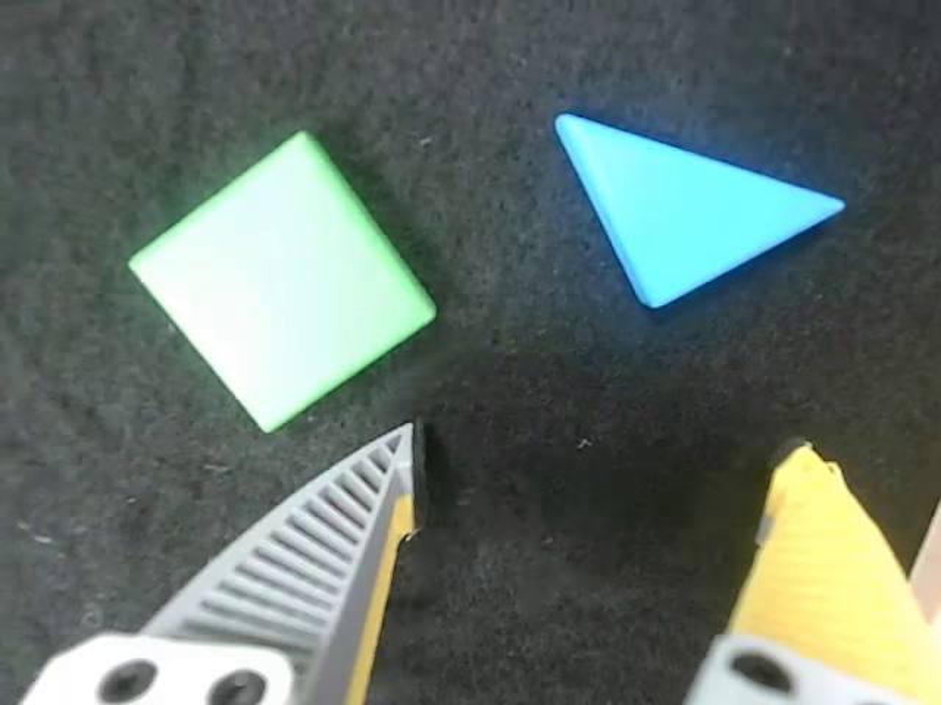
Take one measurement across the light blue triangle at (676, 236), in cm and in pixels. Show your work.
Real size ≈ 2.4 cm
Endpoints: (654, 307), (702, 156)
Size in pixels = √((702 − 654)² + (307 − 156)²) = 158 px
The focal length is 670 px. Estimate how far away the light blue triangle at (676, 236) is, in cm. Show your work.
Distance = focal length × real size / size in pixels = 670 × 2.4 / 158 = 10.2 cm
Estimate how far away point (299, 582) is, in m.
0.088
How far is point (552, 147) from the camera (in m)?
0.111
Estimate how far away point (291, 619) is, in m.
0.083
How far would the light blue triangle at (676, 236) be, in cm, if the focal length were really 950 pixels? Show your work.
Distance = focal length × real size / size in pixels = 950 × 2.4 / 158 = 14.4 cm
